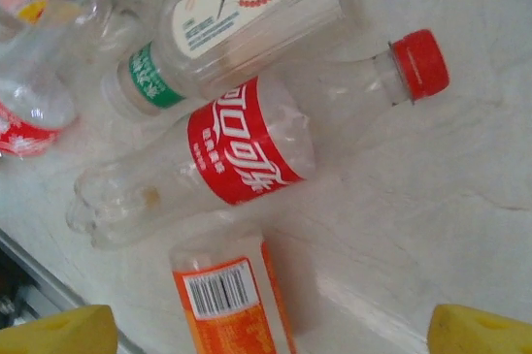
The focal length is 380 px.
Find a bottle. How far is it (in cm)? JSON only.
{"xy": [258, 141], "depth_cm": 18.2}
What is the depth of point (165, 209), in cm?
23.3
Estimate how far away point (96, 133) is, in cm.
31.0
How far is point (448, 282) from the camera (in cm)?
21.0
